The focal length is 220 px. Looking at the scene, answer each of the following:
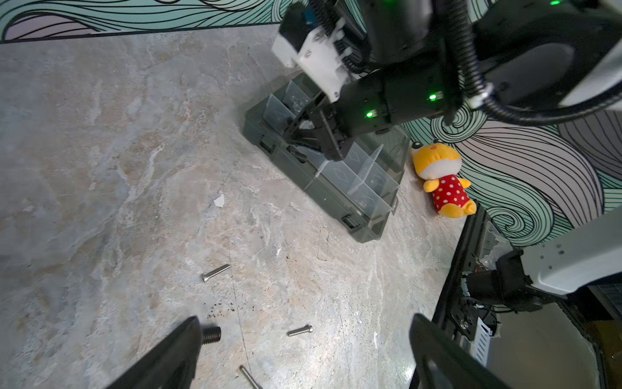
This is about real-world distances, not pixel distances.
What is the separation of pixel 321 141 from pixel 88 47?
14.98 inches

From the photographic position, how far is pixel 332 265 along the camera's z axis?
366 millimetres

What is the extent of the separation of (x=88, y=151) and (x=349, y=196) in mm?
388

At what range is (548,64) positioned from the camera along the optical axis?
14.4cm

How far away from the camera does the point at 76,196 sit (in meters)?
0.252

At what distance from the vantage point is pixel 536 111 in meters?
0.162

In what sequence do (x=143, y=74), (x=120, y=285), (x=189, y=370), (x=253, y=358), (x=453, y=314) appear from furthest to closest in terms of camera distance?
(x=453, y=314) → (x=143, y=74) → (x=253, y=358) → (x=120, y=285) → (x=189, y=370)

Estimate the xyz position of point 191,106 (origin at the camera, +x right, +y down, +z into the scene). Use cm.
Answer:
(-19.3, -14.3, 36.5)

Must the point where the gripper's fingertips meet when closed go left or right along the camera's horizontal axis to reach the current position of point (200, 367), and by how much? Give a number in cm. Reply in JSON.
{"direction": "left", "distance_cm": 11.8}

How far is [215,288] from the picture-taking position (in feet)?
0.911

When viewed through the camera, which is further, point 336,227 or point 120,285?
point 336,227

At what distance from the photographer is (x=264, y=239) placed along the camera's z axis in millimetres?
332

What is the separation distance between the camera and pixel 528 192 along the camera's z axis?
0.593 metres

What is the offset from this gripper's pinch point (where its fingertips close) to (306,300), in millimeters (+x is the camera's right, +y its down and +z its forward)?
(0, 91, 228)

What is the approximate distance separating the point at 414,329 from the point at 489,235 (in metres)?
0.703

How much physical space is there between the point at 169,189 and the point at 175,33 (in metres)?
0.306

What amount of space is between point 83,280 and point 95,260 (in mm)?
20

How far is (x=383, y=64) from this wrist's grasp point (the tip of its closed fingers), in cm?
19.6

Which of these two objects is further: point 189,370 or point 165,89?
point 165,89

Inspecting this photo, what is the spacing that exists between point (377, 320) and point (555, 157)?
0.590 meters

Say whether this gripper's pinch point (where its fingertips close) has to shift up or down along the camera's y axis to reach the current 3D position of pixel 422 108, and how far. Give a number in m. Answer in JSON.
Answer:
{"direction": "up", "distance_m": 0.127}

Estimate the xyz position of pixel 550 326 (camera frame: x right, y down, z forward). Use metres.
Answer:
(0.654, 0.321, 0.583)

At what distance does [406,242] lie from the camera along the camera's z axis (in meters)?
0.466

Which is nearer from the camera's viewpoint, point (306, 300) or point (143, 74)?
point (306, 300)

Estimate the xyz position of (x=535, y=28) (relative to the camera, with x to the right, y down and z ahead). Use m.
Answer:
(0.154, -0.107, 0.147)

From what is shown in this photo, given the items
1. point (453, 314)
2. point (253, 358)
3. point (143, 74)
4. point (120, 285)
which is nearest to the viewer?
point (120, 285)

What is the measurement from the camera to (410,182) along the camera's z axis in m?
0.559
